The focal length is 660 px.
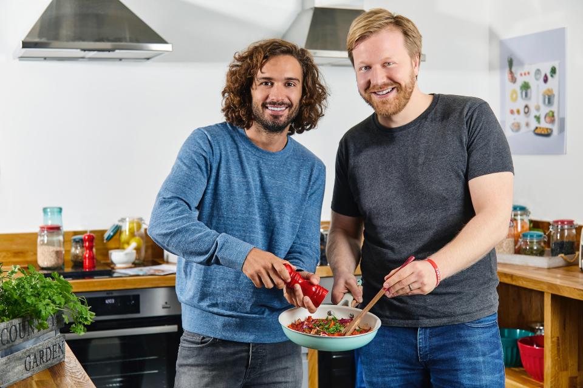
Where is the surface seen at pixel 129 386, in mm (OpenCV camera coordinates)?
(-708, 840, 2865)

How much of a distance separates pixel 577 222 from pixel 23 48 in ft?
8.59

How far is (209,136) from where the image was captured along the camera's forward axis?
1.82 m

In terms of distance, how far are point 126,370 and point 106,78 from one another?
1451mm

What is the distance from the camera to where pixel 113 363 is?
283cm

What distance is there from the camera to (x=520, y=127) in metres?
3.58

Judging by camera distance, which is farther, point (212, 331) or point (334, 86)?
point (334, 86)

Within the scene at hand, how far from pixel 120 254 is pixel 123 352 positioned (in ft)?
1.63

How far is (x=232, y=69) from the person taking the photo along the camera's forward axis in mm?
2012

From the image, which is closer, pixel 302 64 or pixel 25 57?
pixel 302 64

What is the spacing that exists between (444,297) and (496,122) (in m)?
0.47

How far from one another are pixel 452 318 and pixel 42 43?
1980 mm

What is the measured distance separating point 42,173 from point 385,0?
2089 mm

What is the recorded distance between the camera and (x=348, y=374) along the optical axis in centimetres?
310

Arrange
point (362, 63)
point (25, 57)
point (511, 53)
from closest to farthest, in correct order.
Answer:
1. point (362, 63)
2. point (25, 57)
3. point (511, 53)

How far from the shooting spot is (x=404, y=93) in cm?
172

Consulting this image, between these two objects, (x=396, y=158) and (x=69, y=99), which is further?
(x=69, y=99)

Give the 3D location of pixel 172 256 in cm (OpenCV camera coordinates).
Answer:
(-58, 30, 319)

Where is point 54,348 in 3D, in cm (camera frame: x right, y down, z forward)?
(-55, 36, 152)

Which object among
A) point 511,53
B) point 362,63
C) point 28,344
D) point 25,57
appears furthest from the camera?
point 511,53

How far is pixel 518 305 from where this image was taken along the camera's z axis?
131 inches

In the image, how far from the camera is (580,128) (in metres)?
3.16

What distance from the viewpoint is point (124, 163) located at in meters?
3.39
